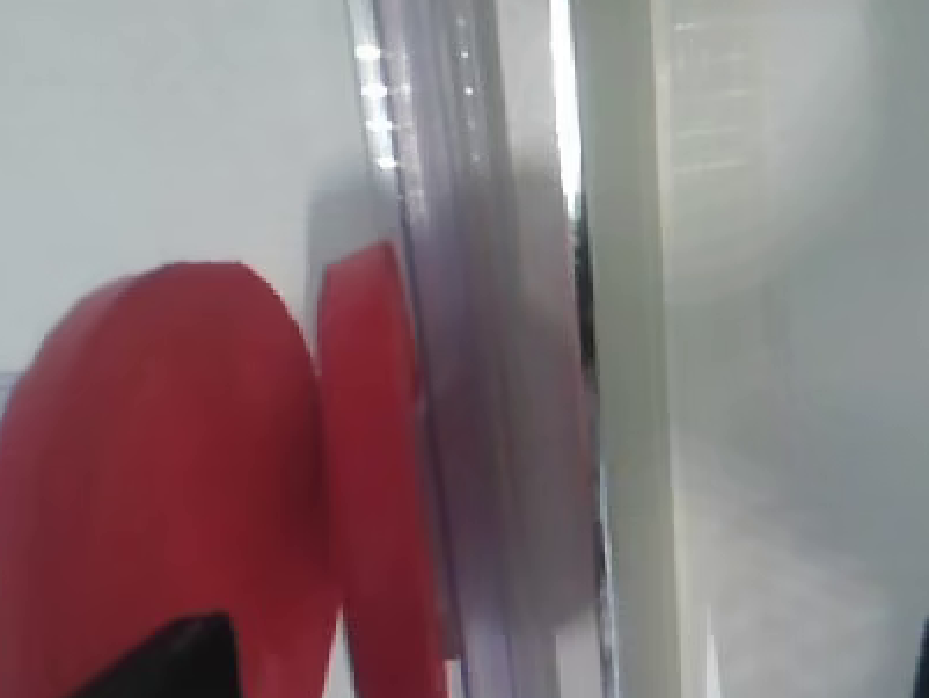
so is the red slice seen at 364,339 left of the tool tip or what
(A) No
(B) Yes
(B) Yes

Tell me whether the hand should shift up or down, as the wrist camera sees it, to point at the red slice seen at 364,339.
(A) up
(B) down
(A) up

